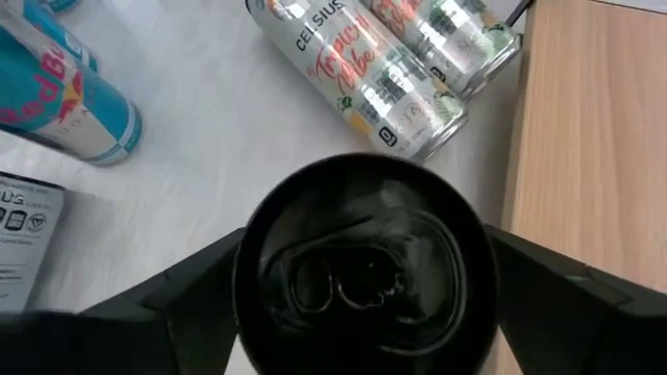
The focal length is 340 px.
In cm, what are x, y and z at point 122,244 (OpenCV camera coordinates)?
(-13.9, 3.8, 22.4)

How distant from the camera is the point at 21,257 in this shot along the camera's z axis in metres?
0.187

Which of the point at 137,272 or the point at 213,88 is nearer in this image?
the point at 137,272

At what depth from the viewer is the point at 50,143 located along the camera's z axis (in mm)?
187

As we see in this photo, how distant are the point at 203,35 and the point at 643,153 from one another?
0.296m

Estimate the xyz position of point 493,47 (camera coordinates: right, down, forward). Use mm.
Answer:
(92, -79, 192)

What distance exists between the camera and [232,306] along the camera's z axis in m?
0.085

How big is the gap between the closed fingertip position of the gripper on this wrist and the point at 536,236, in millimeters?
122

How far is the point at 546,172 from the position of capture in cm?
18.7

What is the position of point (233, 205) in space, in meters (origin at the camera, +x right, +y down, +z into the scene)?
(-0.066, 0.013, 0.229)

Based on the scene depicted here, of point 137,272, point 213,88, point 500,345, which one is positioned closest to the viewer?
point 500,345

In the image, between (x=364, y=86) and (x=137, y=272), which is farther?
(x=137, y=272)

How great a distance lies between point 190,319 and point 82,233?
0.212 meters

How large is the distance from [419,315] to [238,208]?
0.174 m

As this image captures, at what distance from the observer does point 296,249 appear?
0.256 ft

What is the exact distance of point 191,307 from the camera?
66 millimetres

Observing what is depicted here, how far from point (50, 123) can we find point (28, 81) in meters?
0.027

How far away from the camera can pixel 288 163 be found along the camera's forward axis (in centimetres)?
23.5

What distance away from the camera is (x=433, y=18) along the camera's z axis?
0.197 metres

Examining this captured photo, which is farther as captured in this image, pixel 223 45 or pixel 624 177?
pixel 223 45

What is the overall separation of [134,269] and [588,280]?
0.785ft

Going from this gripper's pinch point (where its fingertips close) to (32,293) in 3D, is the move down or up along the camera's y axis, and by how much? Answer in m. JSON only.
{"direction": "down", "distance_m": 0.051}

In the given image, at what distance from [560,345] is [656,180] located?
0.586 ft

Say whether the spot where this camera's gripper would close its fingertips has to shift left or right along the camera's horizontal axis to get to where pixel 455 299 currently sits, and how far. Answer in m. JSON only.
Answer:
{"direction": "right", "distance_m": 0.017}

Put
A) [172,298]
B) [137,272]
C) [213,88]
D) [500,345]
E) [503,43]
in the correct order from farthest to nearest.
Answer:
1. [213,88]
2. [137,272]
3. [503,43]
4. [500,345]
5. [172,298]

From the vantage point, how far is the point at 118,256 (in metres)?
0.222

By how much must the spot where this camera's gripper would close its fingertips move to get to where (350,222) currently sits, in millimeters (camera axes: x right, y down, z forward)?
(-6, -10, -32)
